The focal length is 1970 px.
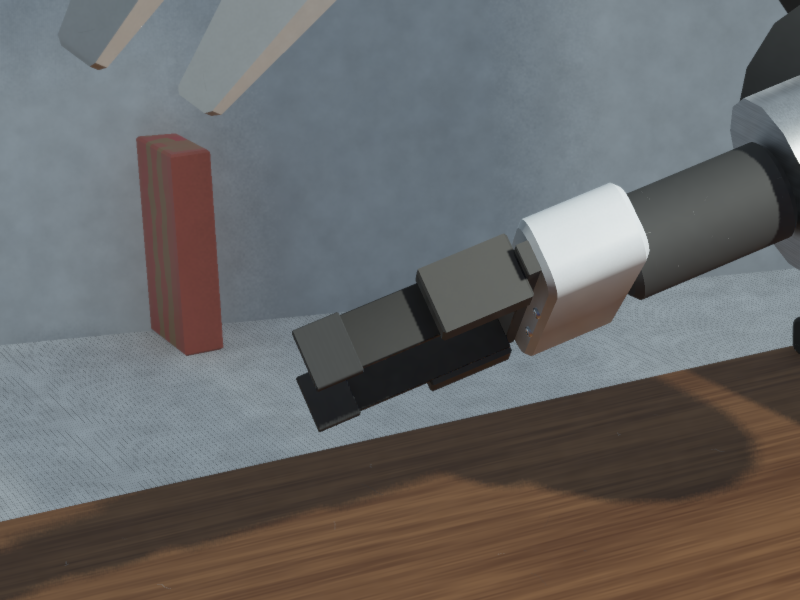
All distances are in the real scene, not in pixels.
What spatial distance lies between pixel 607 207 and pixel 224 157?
253.6 centimetres

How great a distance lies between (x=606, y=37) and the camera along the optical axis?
336.4 cm

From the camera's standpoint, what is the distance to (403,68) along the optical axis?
331.1cm

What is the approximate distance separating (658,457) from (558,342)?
26.7 cm

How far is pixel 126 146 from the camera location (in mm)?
3258

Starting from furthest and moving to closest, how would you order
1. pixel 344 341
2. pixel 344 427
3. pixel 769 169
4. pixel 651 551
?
pixel 344 427 → pixel 651 551 → pixel 769 169 → pixel 344 341

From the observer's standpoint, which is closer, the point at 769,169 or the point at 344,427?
the point at 769,169

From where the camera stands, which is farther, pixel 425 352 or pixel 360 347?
pixel 425 352

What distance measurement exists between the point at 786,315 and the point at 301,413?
88.4cm

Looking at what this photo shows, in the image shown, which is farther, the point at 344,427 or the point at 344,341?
the point at 344,427

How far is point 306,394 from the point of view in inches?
34.68

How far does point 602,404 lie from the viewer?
1225 millimetres

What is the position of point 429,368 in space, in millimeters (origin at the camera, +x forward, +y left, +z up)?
(887, -13, -31)

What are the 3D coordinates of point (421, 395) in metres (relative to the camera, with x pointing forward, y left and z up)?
(3.012, -0.033, -0.146)

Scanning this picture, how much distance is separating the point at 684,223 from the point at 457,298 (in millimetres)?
114

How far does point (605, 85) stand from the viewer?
3.389 metres

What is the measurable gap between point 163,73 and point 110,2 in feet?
9.248

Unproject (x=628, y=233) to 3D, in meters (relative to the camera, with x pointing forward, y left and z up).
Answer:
(0.794, -0.092, 0.027)

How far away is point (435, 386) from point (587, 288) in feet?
0.375

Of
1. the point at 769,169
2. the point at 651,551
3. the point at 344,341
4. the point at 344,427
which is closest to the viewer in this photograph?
the point at 344,341

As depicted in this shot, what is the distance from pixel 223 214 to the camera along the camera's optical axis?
3324 mm

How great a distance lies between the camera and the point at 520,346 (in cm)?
90.3

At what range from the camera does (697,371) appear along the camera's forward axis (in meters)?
1.275
